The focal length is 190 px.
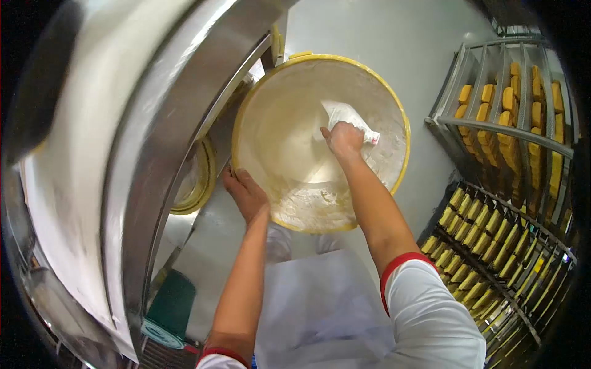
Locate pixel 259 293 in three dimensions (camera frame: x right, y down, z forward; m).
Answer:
(-0.075, 0.220, 0.342)

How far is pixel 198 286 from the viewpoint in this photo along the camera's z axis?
132.0cm

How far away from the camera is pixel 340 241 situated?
715mm

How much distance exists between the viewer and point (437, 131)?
3.005 feet

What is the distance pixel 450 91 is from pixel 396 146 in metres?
0.820

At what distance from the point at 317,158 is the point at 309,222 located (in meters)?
0.398

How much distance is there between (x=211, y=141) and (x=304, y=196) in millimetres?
436

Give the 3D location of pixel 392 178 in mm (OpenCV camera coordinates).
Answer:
(268, -21, 486)

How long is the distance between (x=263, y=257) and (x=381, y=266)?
0.780 feet

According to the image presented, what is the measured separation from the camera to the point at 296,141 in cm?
78.7

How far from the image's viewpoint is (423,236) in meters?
1.237

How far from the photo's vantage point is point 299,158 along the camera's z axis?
2.684 ft

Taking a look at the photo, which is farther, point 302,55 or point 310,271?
point 310,271

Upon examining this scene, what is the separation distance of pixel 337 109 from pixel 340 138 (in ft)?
0.394

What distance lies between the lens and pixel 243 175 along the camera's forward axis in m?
0.404

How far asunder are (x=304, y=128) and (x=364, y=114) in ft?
0.917

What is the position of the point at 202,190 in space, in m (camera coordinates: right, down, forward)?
(-0.392, 0.020, 0.725)

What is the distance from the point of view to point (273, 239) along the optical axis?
80.9 cm

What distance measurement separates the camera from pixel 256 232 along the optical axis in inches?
14.76
